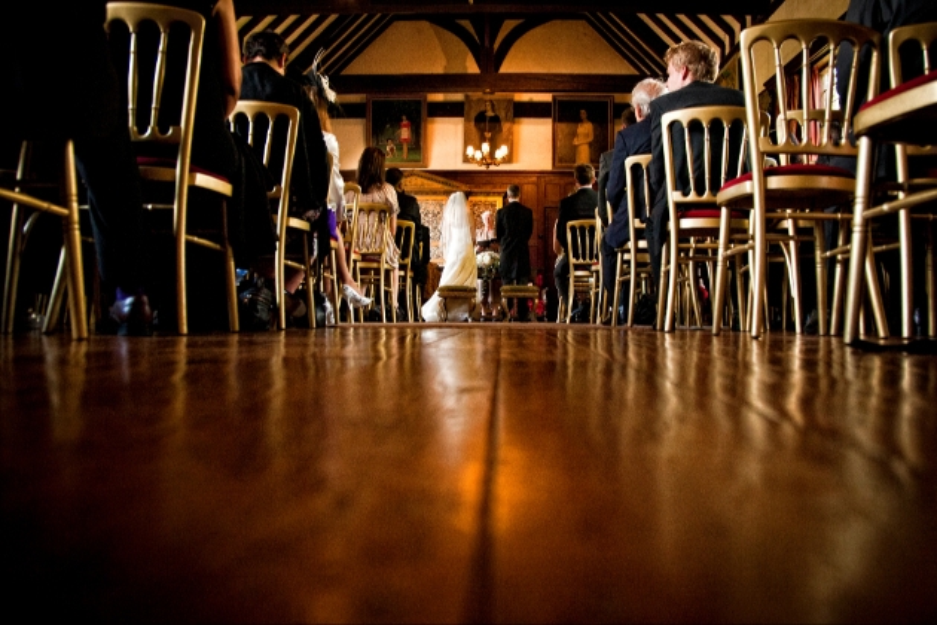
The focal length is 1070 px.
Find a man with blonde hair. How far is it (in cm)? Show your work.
Location: (681, 95)
Endpoints: (655, 283), (699, 42)
Size in pixels = √((699 - 655)² + (283 - 42)²) = 245 px
True size ≈ 90.0 cm
Distance = focal length · true size / size in pixels = 1070 · 90.0 / 245 = 393.1 cm
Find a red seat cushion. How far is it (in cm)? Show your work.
Location: (793, 173)
Endpoints: (723, 185), (851, 171)
Size in pixels = √((851 - 723)² + (185 - 171)²) = 129 px
True size ≈ 35.5 cm
Distance = focal length · true size / size in pixels = 1070 · 35.5 / 129 = 294.5 cm
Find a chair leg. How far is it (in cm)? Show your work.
Location: (858, 238)
Endpoints: (849, 344), (866, 137)
Size in pixels = √((866 - 849)² + (344 - 137)²) = 208 px
True size ≈ 48.3 cm
Distance = focal length · true size / size in pixels = 1070 · 48.3 / 208 = 248.5 cm
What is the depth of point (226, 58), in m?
3.056
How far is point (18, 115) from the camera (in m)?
2.247
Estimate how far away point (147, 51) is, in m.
2.976
